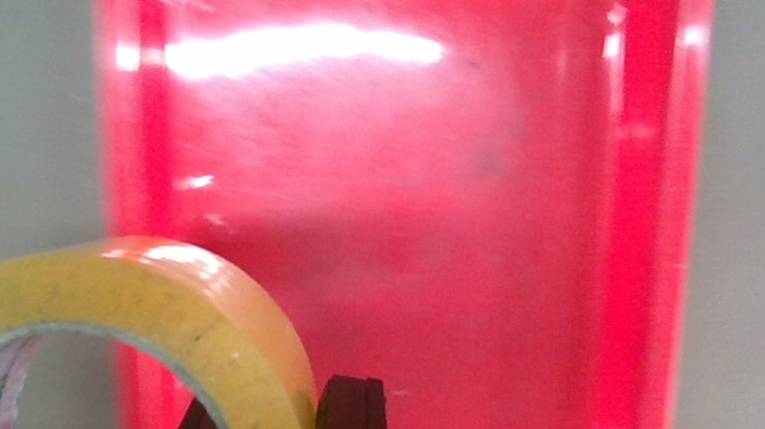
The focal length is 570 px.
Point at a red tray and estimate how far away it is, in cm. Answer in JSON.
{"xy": [422, 113], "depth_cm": 26.7}
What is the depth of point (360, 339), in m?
0.281
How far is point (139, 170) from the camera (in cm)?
24.9
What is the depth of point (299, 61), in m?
0.260
